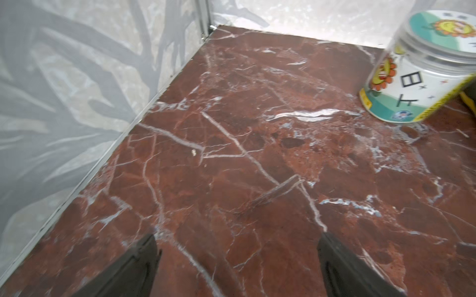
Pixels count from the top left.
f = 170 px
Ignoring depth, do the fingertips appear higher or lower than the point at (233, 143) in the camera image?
lower
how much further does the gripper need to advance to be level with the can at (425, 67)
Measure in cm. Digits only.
11.2
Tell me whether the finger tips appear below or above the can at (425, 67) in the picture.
below
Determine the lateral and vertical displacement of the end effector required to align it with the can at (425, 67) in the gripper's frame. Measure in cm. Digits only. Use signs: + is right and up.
[18.0, 8.1]
